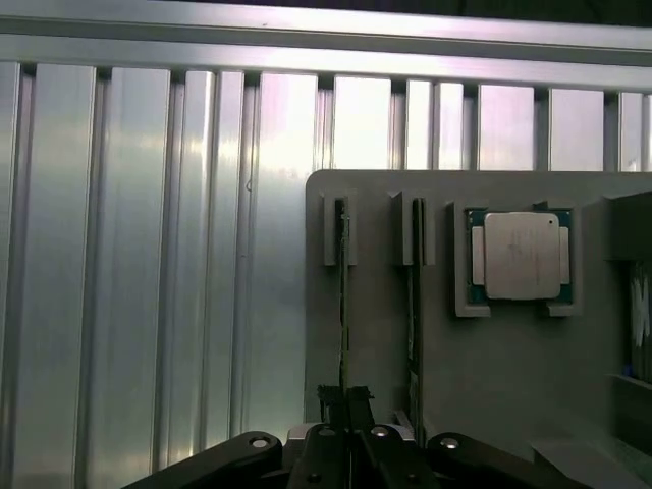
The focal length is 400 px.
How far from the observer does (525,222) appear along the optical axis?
7.72 inches

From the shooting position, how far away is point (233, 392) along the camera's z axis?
0.688 feet

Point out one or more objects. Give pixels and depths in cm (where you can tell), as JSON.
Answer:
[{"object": "bare processor", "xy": [523, 255], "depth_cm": 19.5}, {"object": "grey holder plate", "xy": [510, 376], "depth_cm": 20.7}, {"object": "ram", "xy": [343, 295]}]

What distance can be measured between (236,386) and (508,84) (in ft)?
0.728

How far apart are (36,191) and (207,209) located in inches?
3.56

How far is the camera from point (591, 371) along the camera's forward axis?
0.209 metres

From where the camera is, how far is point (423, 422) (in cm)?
18.7

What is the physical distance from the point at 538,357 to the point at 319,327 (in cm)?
11.5

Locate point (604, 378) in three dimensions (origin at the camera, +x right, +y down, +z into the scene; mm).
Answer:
(147, 68, 209)

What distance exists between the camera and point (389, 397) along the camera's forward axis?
0.204 meters

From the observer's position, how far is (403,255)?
186 mm

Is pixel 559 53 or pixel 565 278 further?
pixel 559 53

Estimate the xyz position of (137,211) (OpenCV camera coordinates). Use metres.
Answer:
(-0.100, -0.020, 0.211)

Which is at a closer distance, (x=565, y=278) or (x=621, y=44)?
(x=565, y=278)

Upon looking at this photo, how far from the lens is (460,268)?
19.9cm

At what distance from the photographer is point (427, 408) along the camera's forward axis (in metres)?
0.205

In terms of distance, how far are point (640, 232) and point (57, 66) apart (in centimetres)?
31.1
